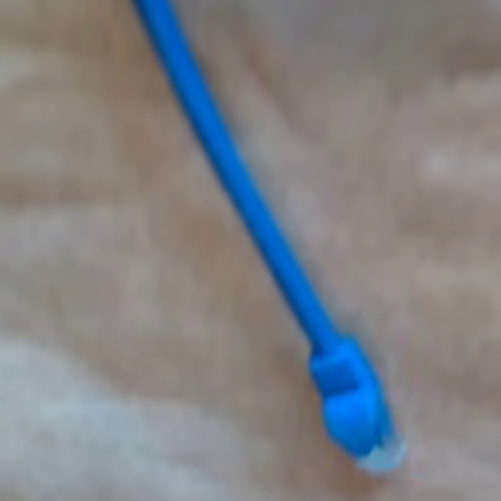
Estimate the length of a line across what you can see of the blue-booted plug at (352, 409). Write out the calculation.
Real size ≈ 1.5 cm
Opposite edges: (323, 421), (384, 398)
Size in the image = √((384 − 323)² + (421 − 398)²) = 65 px
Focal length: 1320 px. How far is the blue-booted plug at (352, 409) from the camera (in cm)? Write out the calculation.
Distance = focal length × real size ÷ size in the image = 1320 × 1.5 ÷ 65 = 30.5 cm
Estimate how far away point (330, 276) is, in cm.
31.1
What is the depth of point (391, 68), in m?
0.28
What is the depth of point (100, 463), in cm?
32.1
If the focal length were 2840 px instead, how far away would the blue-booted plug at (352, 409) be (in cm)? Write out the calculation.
Distance = focal length × real size ÷ size in the image = 2840 × 1.5 ÷ 65 = 65.5 cm
